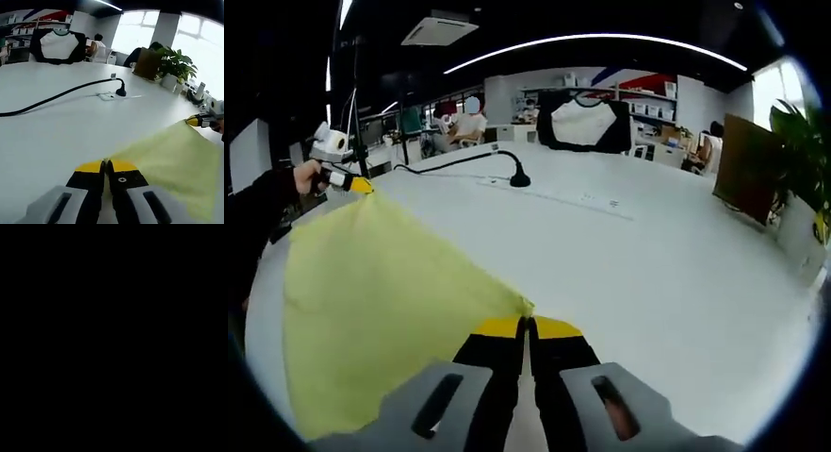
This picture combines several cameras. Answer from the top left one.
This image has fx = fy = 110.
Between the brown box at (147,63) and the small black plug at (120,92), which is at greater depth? the brown box
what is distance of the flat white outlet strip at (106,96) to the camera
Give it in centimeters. 33.9 cm
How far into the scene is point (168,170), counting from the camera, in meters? 0.145 m
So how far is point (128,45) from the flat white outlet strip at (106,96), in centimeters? 355.6 cm
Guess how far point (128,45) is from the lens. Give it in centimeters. 310.0 cm
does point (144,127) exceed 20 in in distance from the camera no
